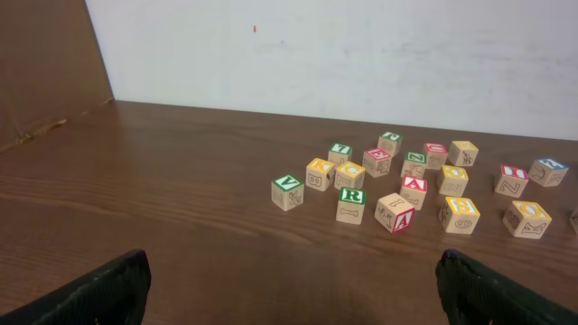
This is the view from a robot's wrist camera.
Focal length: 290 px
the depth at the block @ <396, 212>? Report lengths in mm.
321
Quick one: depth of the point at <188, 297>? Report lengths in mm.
263
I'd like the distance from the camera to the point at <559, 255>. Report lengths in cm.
31.1
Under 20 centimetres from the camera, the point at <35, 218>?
no
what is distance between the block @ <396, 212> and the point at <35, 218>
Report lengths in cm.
42.0
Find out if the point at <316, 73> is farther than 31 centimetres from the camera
yes
